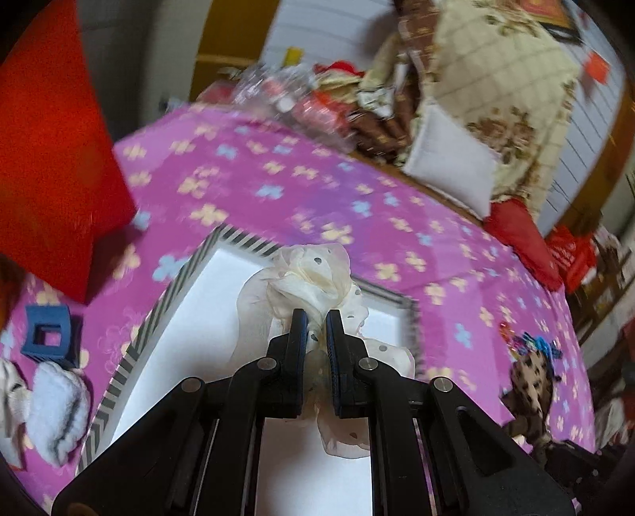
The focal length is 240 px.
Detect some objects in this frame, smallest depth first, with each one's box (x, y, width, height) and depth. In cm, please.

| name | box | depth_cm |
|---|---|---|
| clear plastic bag | [227, 244, 188, 214] | 13.4 |
| white tray | [78, 225, 344, 291] | 18.3 |
| red plastic bag | [196, 80, 41, 25] | 60.4 |
| clear plastic bag | [232, 65, 123, 88] | 64.8 |
| white pillow | [403, 102, 95, 117] | 73.2 |

